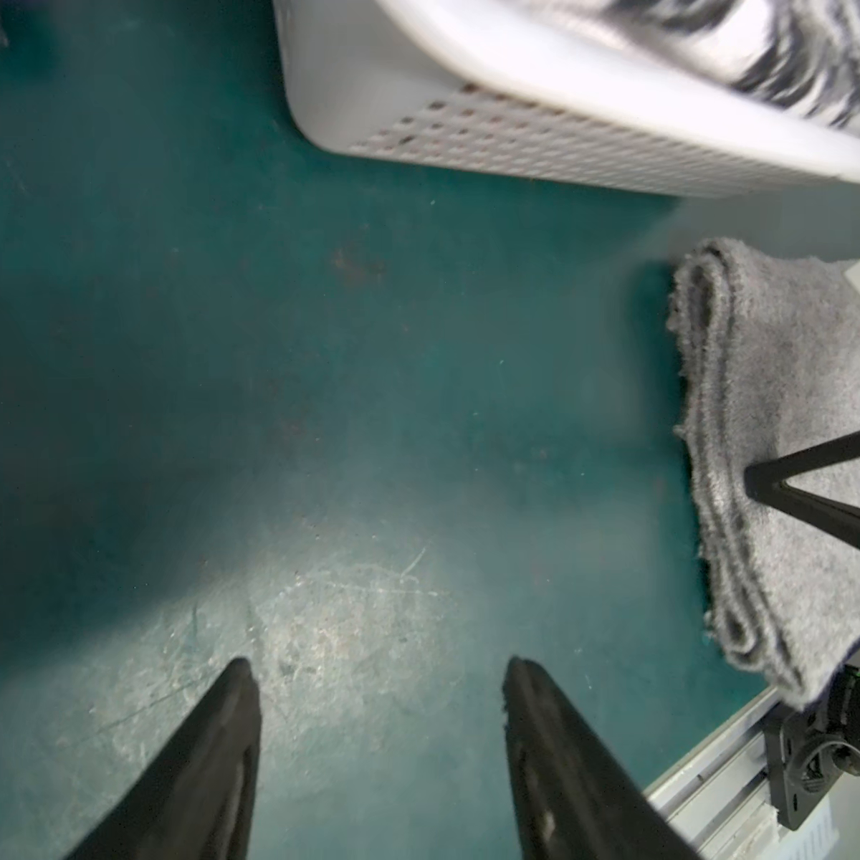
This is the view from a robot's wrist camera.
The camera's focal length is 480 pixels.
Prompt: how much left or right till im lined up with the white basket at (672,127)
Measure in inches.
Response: right by 2.6

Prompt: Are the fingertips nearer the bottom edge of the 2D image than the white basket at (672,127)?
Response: yes

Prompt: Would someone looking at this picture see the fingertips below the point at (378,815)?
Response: no

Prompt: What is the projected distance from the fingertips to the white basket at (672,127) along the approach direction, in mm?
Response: 65

